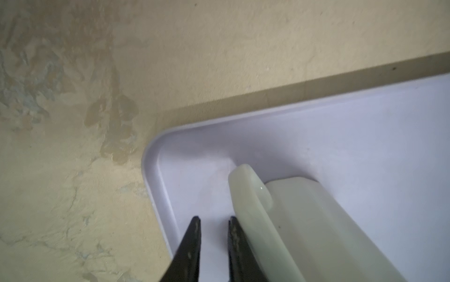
Q1. Does the end effector need a leftward or rightward shift to align with the lavender tray @ x=341, y=134?
A1. Right

Q2. in gripper frame, up/down to the lavender tray @ x=341, y=134?
A2. 35 mm up

Q3. How far should the end effector advance along its axis to be level with the lavender tray @ x=341, y=134?
A3. 47 mm

